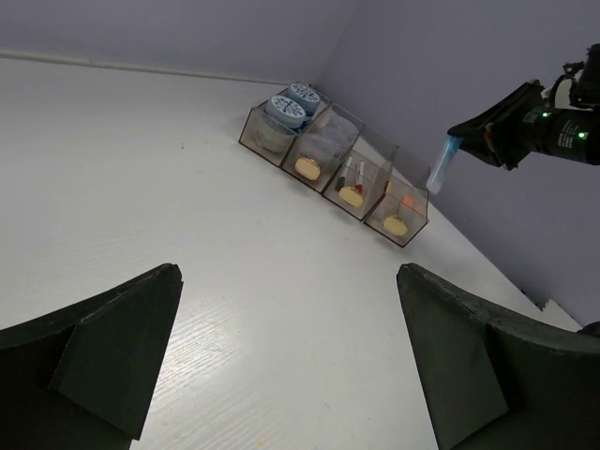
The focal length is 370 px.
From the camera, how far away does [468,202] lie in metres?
0.77

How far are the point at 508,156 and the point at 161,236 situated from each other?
17.94 inches

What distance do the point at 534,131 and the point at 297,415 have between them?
0.43 meters

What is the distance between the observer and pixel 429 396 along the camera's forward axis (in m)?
0.12

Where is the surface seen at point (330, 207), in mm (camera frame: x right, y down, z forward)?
(44, -36, 577)

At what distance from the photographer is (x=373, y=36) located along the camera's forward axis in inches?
32.64

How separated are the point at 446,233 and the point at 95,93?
2.065ft

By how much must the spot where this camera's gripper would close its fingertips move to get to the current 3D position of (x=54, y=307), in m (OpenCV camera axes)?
(-0.194, 0.046, 0.143)

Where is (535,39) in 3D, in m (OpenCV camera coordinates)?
(0.405, -0.331, 0.630)

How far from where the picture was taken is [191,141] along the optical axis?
530mm

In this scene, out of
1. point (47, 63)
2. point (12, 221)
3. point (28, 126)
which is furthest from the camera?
point (47, 63)

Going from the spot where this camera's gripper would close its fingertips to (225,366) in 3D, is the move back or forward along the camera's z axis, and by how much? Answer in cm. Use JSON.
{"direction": "forward", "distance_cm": 17.5}

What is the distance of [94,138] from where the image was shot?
443 mm

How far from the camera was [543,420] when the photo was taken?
0.210 ft

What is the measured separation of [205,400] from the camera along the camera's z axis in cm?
29.7

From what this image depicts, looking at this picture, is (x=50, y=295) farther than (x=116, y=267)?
No

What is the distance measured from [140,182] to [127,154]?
0.05m

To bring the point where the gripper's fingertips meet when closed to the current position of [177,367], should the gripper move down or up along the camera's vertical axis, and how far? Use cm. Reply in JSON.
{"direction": "down", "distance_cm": 9.9}

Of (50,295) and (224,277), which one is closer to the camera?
(50,295)

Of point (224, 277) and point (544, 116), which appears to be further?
point (544, 116)

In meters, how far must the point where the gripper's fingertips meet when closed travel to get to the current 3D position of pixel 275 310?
0.25

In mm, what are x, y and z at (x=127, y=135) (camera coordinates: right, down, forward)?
(-227, -124, 474)

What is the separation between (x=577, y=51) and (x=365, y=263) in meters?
0.51

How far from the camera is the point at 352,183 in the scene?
55.9 centimetres

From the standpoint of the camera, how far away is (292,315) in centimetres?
39.8

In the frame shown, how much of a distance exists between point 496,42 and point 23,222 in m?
0.78

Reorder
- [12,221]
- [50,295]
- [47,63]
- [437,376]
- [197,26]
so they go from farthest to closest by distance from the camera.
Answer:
[197,26] → [47,63] → [12,221] → [50,295] → [437,376]
